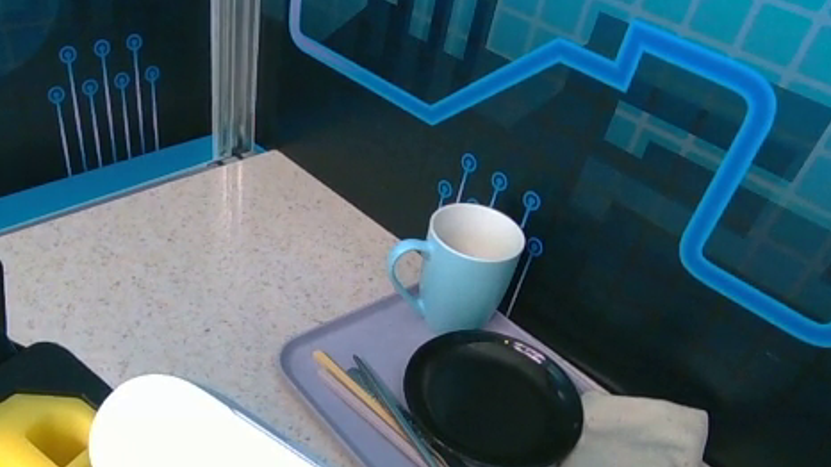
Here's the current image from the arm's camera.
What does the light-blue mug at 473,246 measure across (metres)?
The light-blue mug at 473,246: about 0.117 m.
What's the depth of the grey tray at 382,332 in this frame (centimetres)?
About 63.8 cm from the camera.
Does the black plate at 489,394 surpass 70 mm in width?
Yes.
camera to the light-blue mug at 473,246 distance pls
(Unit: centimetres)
Roughly 63.1 cm.
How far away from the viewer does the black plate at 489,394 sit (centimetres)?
It's roughly 58.7 cm from the lens.
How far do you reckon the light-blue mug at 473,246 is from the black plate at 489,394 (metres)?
It comes to 0.135 m.
